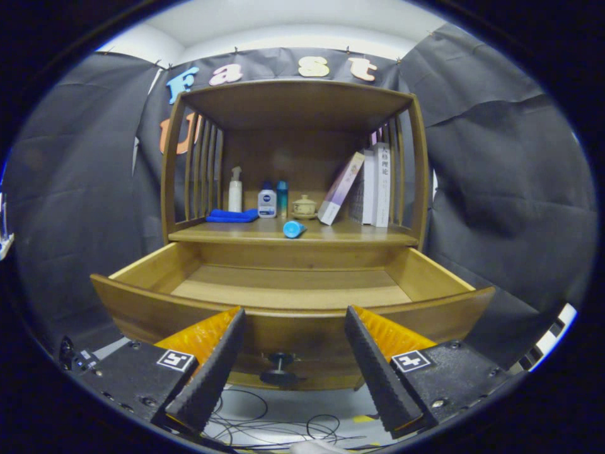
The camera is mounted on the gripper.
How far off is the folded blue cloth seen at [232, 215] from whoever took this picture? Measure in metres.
It's 0.563 metres away.

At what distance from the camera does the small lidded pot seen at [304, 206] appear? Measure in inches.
25.1 inches.

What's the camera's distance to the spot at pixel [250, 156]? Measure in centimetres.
The spot at pixel [250, 156] sits about 67.9 centimetres away.

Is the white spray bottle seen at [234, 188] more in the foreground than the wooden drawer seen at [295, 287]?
No.

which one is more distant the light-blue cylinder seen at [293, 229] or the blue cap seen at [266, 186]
The blue cap is further.

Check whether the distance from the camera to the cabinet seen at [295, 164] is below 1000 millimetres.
Yes.

